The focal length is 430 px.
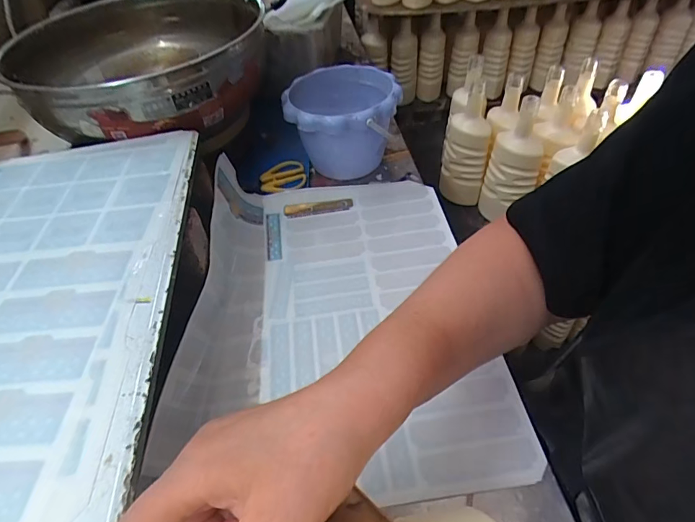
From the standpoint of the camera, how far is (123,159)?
1.509 ft

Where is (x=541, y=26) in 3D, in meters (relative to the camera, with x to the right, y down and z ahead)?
(0.581, -0.702, 1.296)

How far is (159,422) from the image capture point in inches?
14.64

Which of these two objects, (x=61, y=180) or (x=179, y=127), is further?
(x=179, y=127)

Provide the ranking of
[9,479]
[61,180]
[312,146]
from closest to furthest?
[9,479] < [61,180] < [312,146]

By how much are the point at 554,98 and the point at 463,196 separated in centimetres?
25.9

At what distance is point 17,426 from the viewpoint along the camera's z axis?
275 mm

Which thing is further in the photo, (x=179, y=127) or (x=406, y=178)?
(x=406, y=178)

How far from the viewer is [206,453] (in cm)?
19.5

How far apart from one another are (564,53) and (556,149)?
75.2 cm

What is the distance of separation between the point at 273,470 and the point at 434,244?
1.252ft

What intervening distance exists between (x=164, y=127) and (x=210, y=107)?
56mm

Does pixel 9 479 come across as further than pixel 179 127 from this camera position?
No

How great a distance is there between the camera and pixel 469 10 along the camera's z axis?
51.13 inches

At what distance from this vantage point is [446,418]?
0.38 metres

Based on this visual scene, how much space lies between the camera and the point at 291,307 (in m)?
0.47

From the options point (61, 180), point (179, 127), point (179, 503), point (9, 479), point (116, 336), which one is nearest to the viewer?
point (179, 503)

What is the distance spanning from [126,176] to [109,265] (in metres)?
0.12

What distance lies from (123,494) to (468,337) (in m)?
0.22

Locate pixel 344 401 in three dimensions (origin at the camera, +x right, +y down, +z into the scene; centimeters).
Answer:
(-0.2, 6.7, 20.6)

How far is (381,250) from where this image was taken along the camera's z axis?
52.3cm

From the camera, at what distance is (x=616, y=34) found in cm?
126.7

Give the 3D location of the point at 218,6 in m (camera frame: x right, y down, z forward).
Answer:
(-0.183, -0.363, 0.618)
